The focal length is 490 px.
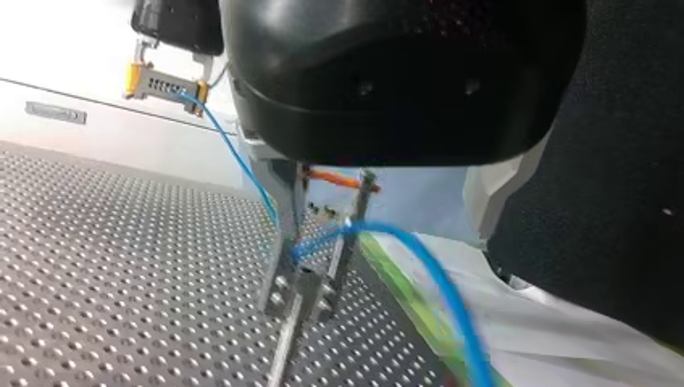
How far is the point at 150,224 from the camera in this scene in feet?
1.797

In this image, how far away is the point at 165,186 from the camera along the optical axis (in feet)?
2.364

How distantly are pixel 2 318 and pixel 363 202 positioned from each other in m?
0.268

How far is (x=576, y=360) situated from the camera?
1.756 feet

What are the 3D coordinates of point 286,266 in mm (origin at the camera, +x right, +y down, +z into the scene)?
(-23, 22, 186)

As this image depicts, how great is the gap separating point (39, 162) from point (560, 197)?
0.777 m

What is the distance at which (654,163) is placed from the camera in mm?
709

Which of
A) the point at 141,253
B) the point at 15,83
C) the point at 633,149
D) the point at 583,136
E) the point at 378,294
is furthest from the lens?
the point at 15,83

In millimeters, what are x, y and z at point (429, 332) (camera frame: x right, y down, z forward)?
(80, 121, 476)

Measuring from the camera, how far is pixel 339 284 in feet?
0.638

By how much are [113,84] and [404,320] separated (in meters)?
0.998

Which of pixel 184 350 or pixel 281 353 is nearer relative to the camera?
pixel 281 353

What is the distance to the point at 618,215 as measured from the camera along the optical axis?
73.9cm

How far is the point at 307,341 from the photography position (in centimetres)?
39.4

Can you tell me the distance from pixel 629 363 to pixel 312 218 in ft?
1.533

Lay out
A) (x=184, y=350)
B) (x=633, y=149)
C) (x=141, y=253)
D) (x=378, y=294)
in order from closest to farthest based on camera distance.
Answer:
(x=184, y=350) < (x=141, y=253) < (x=378, y=294) < (x=633, y=149)

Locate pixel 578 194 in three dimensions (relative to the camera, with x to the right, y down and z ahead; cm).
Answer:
(36.9, -2.3, 78.6)

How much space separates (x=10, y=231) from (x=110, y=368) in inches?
8.64

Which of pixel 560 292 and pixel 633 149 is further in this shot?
pixel 560 292

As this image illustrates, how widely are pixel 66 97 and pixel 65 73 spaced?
6.0cm

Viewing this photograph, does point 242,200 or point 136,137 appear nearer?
point 242,200

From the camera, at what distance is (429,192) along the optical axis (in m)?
1.128

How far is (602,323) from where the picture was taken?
28.17 inches
